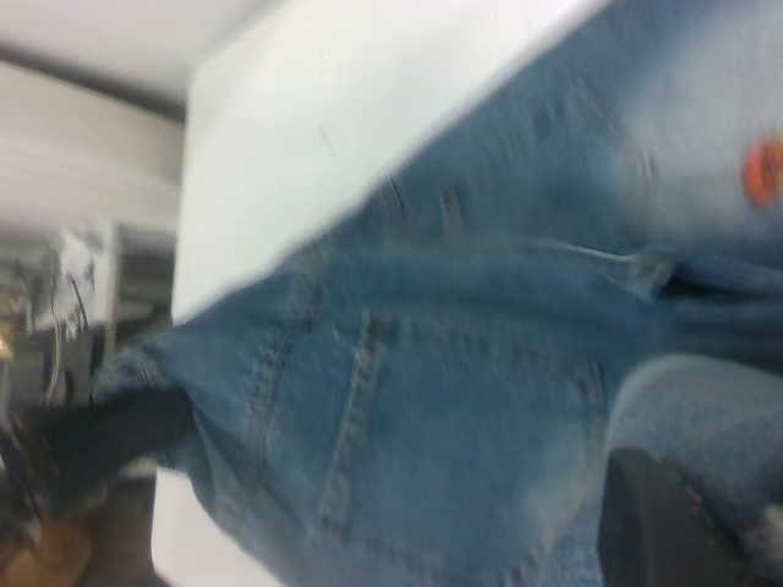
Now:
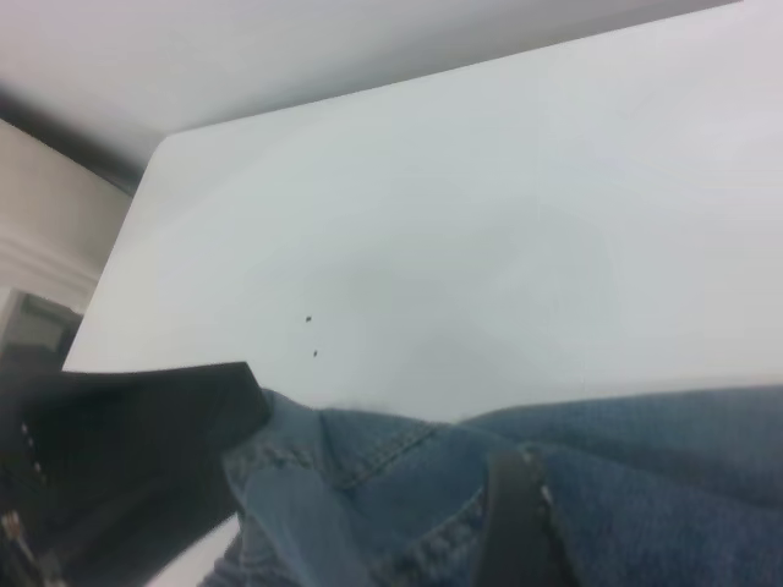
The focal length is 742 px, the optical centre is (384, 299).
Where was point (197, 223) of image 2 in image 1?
[237, 114]
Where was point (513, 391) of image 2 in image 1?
[434, 109]
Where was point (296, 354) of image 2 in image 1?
[321, 157]
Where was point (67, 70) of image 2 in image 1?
[117, 37]
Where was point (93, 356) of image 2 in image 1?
[195, 235]
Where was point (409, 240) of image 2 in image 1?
[366, 56]
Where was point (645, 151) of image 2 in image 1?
out of view
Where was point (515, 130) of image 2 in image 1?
out of view
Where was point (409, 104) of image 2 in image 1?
out of view
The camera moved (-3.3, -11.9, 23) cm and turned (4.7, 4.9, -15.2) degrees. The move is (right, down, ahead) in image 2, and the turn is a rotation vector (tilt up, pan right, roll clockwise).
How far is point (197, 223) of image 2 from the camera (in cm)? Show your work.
Same point in image 1: (237, 114)
Lens distortion: small
Corrected for the turn = (237, 114) rotated by (-4.7, -4.9, 15.2) degrees = (220, 134)
Parallax in y = 134 − 223 = -89 px
Pixels from centre = 134 − 299 = -165 px
Depth = (focal length × move down − pixels from centre × move ahead) / parallax = (742 × (-11.9) − (-165) × 23) / (-89) = (-8829.8 − (-3795)) / (-89) = -5034.8 / (-89) = 56.6 cm
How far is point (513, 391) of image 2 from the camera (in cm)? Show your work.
Same point in image 1: (434, 109)
Lens distortion: small
Corrected for the turn = (434, 109) rotated by (-4.7, -4.9, 15.2) degrees = (410, 184)
Parallax in y = 184 − 391 = -207 px
Pixels from centre = 184 − 299 = -115 px
Depth = (focal length × move down − pixels from centre × move ahead) / parallax = (742 × (-11.9) − (-115) × 23) / (-207) = (-8829.8 − (-2645)) / (-207) = -6184.8 / (-207) = 29.9 cm
